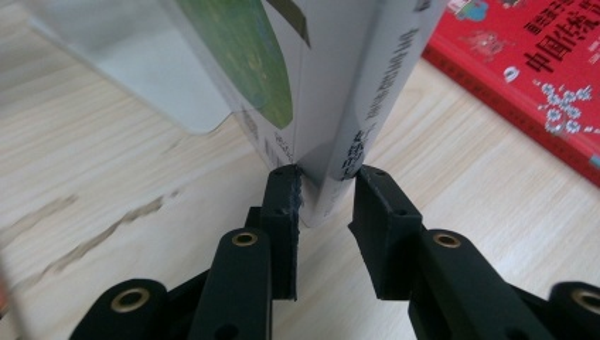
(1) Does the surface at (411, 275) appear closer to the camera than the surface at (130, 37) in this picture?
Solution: Yes.
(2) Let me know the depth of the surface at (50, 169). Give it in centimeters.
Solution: Approximately 13.9 centimeters.
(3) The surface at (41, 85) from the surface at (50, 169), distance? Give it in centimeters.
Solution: Approximately 5.2 centimeters.
